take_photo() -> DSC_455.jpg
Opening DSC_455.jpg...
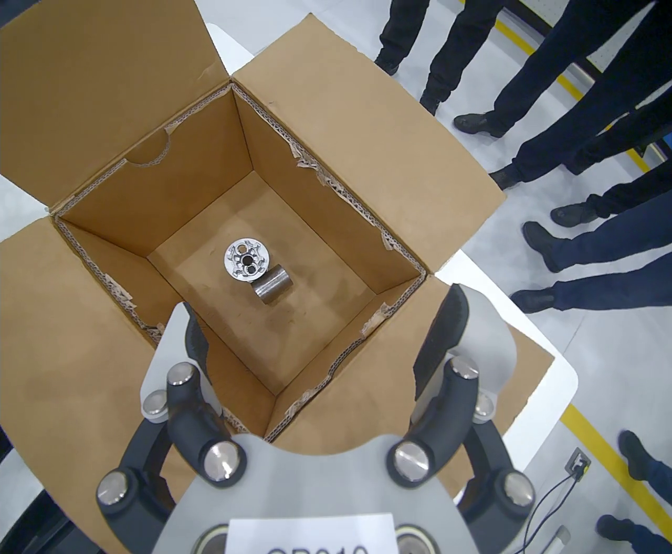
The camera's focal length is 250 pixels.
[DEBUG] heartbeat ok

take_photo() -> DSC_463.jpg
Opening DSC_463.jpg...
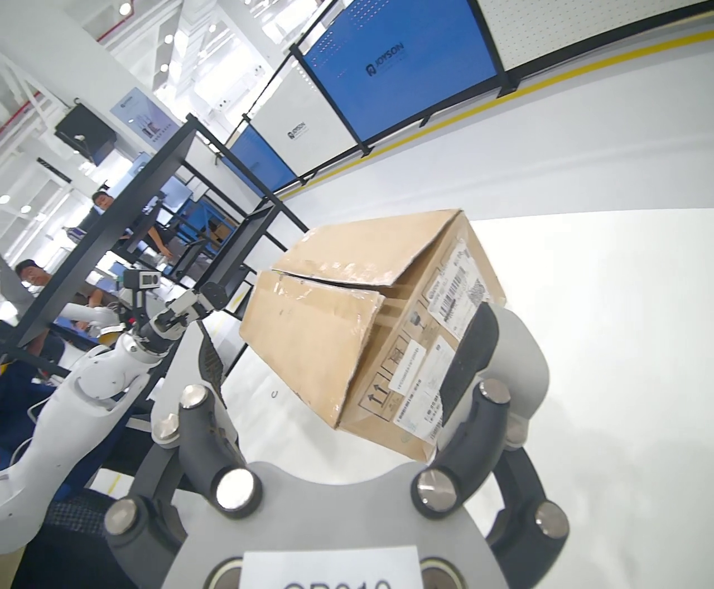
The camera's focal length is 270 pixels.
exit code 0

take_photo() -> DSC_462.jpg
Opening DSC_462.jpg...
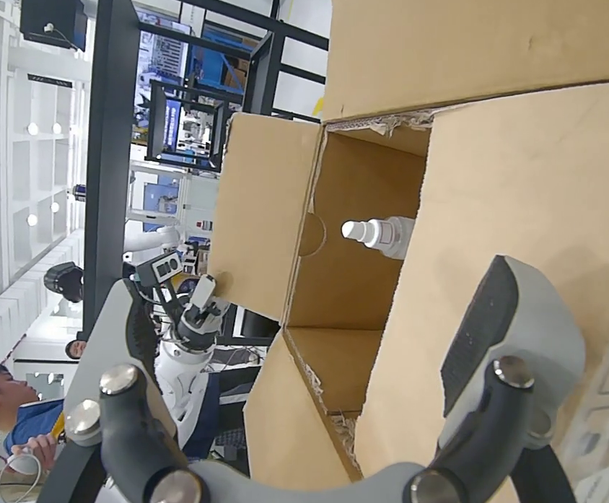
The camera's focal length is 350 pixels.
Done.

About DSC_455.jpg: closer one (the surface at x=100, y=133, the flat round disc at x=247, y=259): the surface at x=100, y=133
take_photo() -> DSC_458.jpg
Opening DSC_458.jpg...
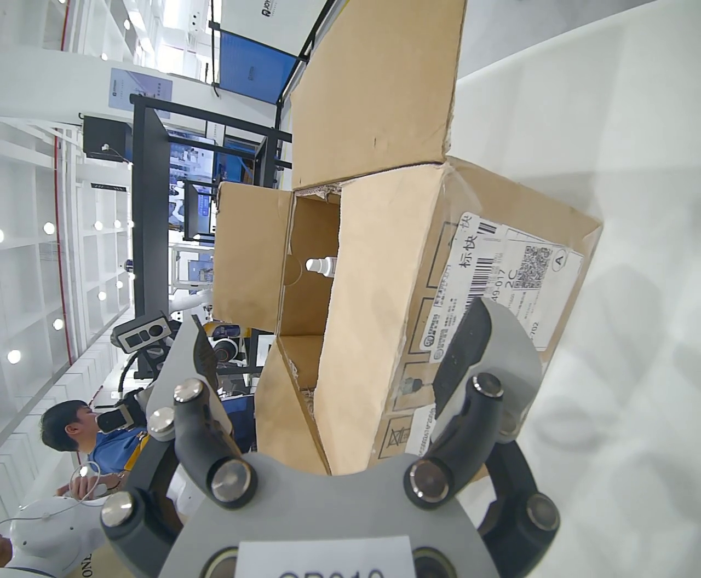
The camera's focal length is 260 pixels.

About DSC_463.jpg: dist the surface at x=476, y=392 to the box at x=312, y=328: 23.3 centimetres
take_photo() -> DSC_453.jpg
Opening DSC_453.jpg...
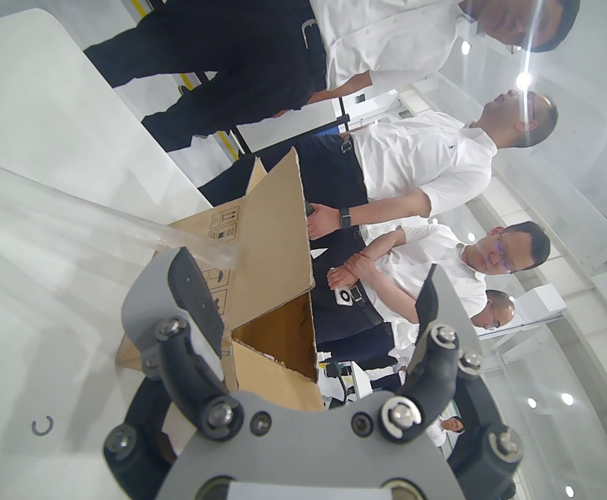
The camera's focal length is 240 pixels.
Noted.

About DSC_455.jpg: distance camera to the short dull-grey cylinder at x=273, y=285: 34.6 centimetres
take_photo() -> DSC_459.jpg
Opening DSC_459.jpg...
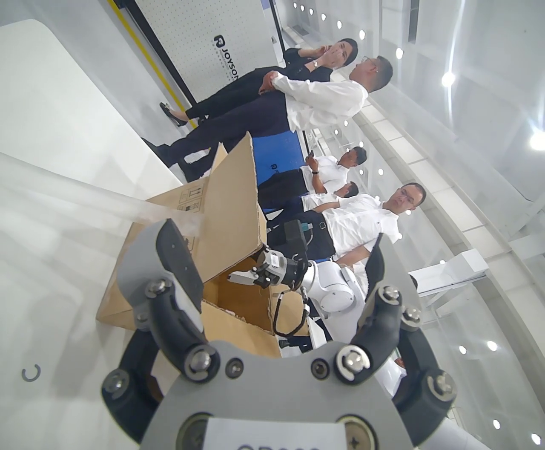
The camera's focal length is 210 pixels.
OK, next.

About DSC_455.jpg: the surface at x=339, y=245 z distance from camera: 36.7 centimetres
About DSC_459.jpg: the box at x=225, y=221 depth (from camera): 26.0 centimetres
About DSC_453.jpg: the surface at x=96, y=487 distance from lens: 21.8 centimetres
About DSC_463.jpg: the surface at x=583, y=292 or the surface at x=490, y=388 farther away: the surface at x=583, y=292
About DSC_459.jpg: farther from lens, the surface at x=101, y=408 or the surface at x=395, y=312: the surface at x=101, y=408
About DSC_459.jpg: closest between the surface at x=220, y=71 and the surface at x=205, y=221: the surface at x=205, y=221
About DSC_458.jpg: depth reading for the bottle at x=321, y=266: 33.5 centimetres
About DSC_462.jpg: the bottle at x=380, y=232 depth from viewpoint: 31.4 centimetres
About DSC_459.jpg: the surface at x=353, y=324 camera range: 43.8 centimetres
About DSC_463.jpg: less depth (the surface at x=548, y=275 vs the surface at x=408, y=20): the surface at x=548, y=275
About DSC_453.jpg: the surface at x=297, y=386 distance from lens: 35.7 centimetres
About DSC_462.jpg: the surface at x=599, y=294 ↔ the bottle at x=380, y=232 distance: 22.0 centimetres
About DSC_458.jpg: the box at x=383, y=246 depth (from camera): 14.6 centimetres
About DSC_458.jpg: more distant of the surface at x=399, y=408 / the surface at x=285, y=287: the surface at x=285, y=287
